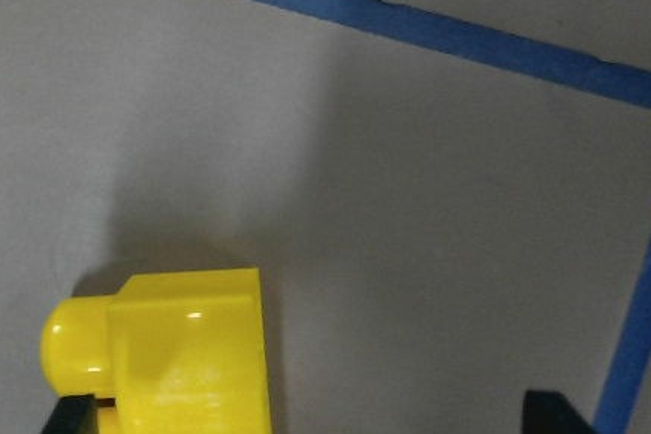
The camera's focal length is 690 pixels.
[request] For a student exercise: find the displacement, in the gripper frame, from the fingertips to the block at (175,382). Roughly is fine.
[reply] 0.03 m left / 0.00 m up / 0.01 m forward
